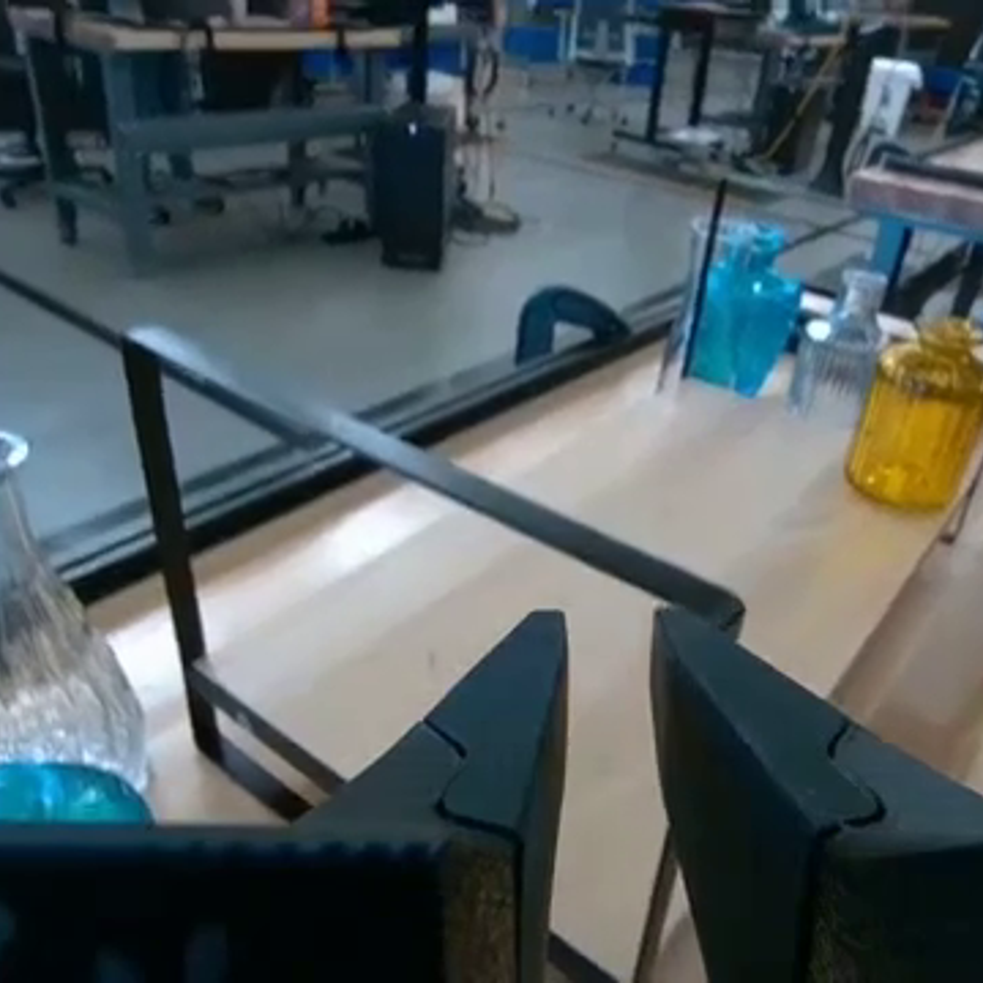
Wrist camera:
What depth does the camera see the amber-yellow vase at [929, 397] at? The camera is 44.3 cm from the amber-yellow vase at [929, 397].
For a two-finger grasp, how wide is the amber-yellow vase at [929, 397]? That'd be about 5.9 cm.
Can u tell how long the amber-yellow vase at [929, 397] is Best guess, 10.1 cm.
